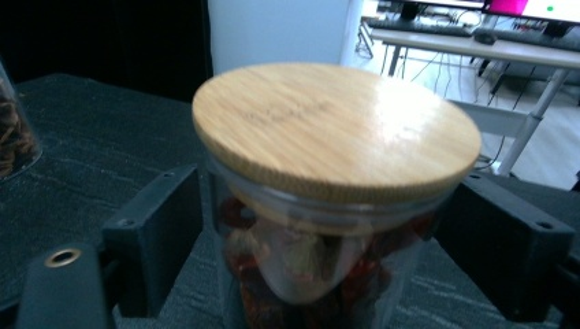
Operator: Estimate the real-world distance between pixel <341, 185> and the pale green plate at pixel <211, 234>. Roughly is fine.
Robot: not in this picture
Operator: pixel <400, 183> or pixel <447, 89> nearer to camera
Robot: pixel <400, 183>
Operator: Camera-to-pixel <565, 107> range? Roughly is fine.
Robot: approx. 2735 mm
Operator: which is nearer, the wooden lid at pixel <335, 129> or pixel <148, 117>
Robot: the wooden lid at pixel <335, 129>
